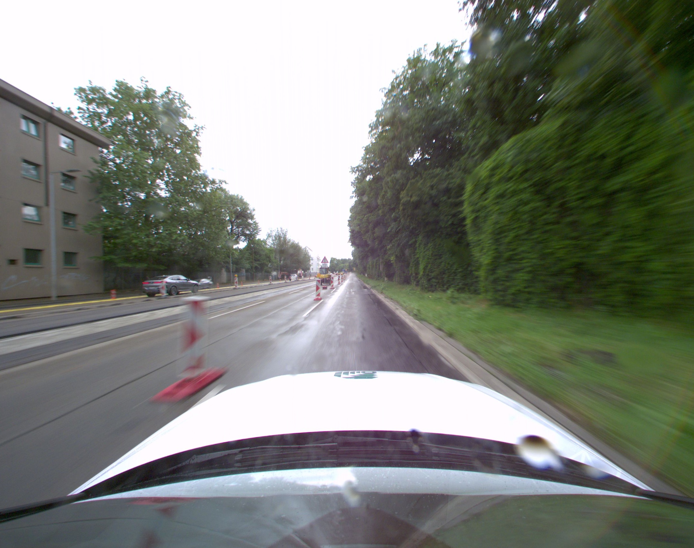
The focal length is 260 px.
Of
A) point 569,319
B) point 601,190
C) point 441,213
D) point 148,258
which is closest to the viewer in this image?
point 569,319

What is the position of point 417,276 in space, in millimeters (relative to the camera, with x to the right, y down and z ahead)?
(4900, 284, 19274)

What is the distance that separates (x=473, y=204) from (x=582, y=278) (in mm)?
3700

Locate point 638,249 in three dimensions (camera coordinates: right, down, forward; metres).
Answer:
(6.24, -0.50, 5.65)

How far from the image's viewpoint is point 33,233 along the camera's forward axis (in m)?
21.9

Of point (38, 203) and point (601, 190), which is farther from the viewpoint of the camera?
point (38, 203)

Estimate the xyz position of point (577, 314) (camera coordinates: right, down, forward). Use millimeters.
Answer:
(5613, 1027, 6455)

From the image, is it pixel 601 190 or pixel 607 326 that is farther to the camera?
pixel 601 190

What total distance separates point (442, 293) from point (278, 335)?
335 inches

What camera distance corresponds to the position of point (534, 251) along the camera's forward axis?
7.23 metres

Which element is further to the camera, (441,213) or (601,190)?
(441,213)

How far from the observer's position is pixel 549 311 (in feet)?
22.0

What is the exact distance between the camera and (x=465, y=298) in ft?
34.2

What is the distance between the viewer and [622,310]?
6048 mm

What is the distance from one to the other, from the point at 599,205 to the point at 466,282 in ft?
22.8

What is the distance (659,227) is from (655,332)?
7.00 ft

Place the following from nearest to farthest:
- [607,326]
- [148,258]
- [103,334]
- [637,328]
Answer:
[637,328] → [607,326] → [103,334] → [148,258]

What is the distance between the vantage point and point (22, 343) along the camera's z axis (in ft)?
21.2

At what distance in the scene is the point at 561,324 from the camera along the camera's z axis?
588 centimetres

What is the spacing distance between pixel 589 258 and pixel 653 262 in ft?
3.97

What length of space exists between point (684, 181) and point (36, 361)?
11.7 metres

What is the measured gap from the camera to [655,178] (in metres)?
5.27

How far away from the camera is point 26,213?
21.6m
